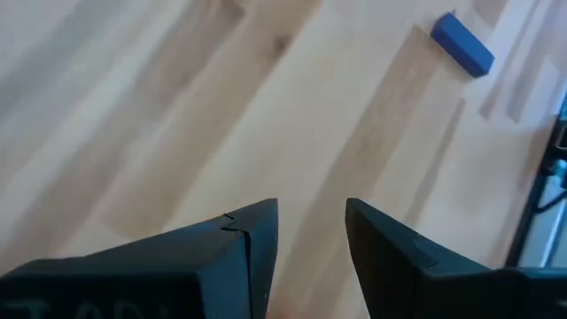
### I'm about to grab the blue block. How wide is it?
about 29 millimeters

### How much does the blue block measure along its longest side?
about 77 millimeters

